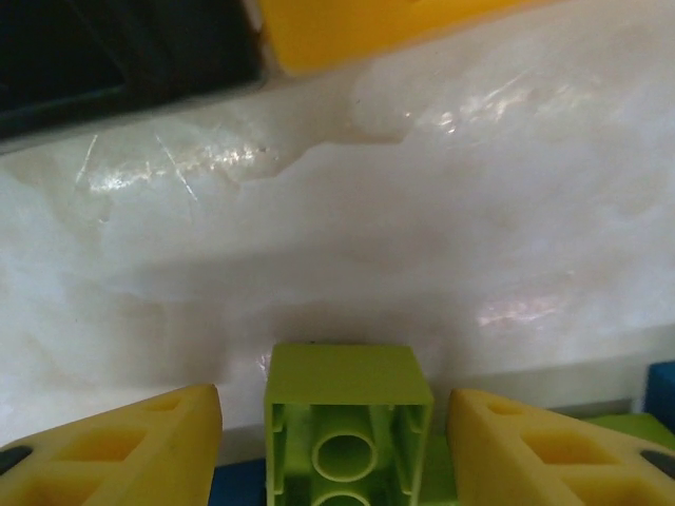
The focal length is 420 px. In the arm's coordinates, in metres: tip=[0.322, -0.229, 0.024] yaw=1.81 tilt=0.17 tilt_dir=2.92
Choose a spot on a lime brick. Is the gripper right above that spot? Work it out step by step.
Lime brick: pixel (346, 422)
Spot straight below the gripper: (334, 407)
Error right in the picture ≈ 0.002 m
Error up in the picture ≈ 0.004 m
Picture right, in the arm's axes = (cos(yaw), sin(yaw)) = (cos(1.81), sin(1.81)) = (-0.237, 0.972)
Picture up, in the arm's axes = (-sin(yaw), cos(yaw)) = (-0.972, -0.237)
Move = error right × picture right + error up × picture up = 0.002 × (-0.237, 0.972) + 0.004 × (-0.972, -0.237) = (-0.004, 0.001) m
New position = tip + move = (0.322, -0.229) + (-0.004, 0.001) = (0.318, -0.228) m
Distance to move = √((-0.004)² + 0.001²) = 0.004 m
Lined up (within 0.02 m)? 0.004 < 0.02, so yes
